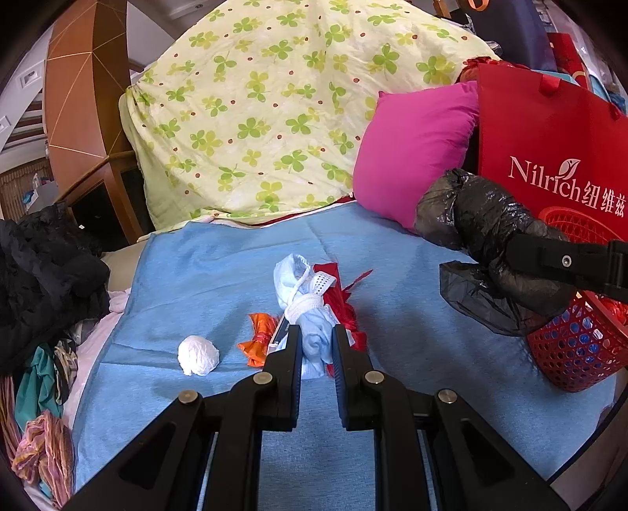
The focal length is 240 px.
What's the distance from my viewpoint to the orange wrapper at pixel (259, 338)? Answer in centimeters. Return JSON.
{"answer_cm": 27.1}
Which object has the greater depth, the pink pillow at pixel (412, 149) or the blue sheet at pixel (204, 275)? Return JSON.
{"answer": "blue sheet"}
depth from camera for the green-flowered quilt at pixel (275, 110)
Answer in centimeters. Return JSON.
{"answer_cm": 80.2}
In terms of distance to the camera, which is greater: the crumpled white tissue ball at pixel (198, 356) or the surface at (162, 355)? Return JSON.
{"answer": "surface at (162, 355)"}
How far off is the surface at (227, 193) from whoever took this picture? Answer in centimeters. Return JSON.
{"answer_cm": 78.3}
